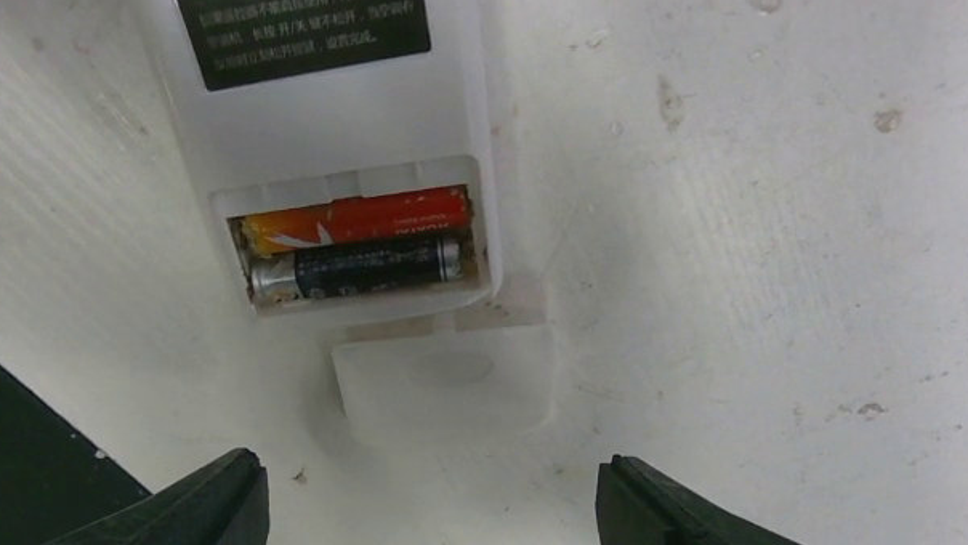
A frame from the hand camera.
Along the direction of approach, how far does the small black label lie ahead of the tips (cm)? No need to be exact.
3 cm.
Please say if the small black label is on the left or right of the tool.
Left.
